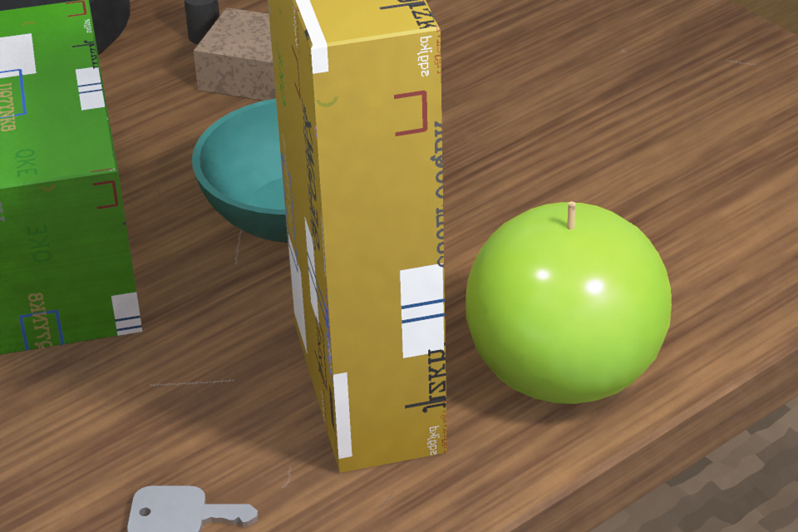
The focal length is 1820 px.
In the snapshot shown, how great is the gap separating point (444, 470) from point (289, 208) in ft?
0.349

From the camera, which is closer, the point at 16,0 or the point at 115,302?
the point at 115,302

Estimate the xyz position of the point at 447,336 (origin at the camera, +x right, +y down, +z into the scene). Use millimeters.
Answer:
(18, 26, 682)

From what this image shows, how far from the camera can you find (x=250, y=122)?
29.72 inches

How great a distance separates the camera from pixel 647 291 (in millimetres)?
618

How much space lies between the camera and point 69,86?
68.5 centimetres

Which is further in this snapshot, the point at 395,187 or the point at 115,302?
the point at 115,302

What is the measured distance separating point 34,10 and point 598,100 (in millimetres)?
247

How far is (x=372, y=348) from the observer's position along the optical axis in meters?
0.595

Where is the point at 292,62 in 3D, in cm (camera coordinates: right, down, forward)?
(-3.3, -6.3, 56.7)

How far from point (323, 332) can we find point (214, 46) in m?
0.242

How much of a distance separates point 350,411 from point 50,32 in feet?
0.702

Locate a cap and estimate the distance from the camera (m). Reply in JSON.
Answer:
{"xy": [200, 17], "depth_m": 0.841}

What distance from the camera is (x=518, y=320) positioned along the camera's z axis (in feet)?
2.014

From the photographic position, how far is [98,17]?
32.69 inches

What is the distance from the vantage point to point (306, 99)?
1.802 ft

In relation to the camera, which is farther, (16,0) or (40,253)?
(16,0)

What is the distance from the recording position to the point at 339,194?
0.554m
